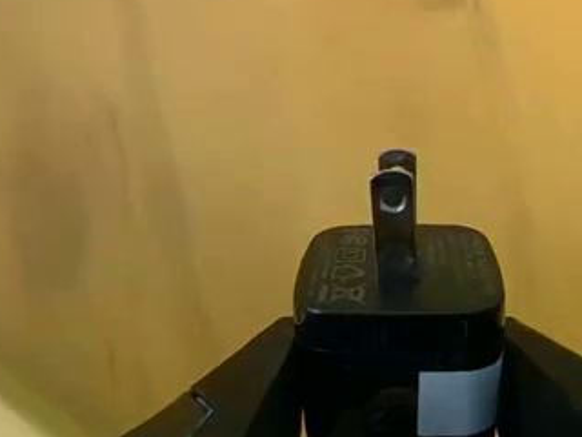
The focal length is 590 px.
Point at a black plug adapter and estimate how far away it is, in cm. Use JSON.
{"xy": [397, 286], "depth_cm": 9.3}
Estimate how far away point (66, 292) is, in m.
0.138
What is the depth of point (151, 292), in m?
0.142
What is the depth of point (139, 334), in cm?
14.0
